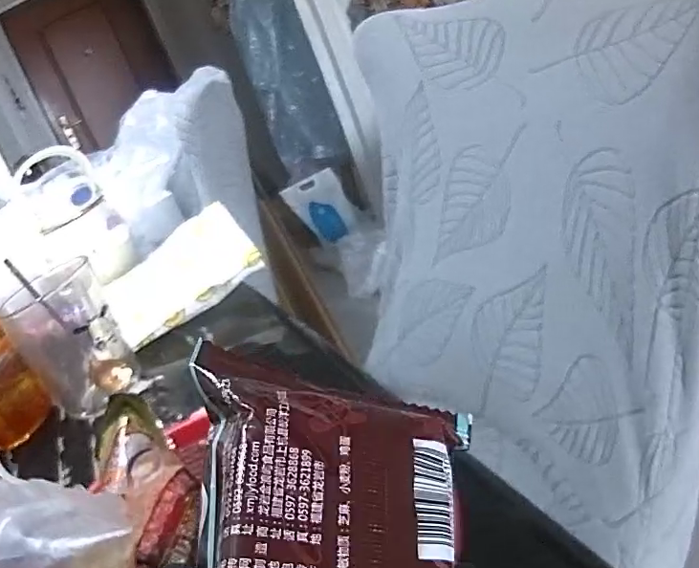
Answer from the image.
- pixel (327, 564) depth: 3.6 inches
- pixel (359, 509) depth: 4.0 inches
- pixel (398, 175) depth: 26.0 inches
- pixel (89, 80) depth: 138.3 inches
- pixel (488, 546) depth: 8.7 inches
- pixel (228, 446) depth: 4.2 inches
